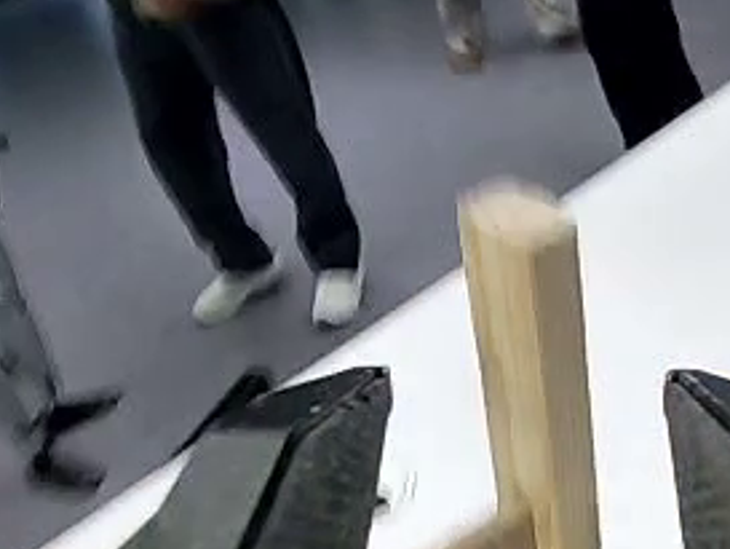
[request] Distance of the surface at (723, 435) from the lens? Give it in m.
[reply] 0.072 metres
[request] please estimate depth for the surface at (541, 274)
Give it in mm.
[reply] 173 millimetres
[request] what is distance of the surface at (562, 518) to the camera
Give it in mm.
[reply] 204 millimetres
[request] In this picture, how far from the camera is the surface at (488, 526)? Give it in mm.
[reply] 215 millimetres
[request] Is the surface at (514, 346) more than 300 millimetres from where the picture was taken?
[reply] no
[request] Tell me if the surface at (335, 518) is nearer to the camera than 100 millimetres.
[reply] yes
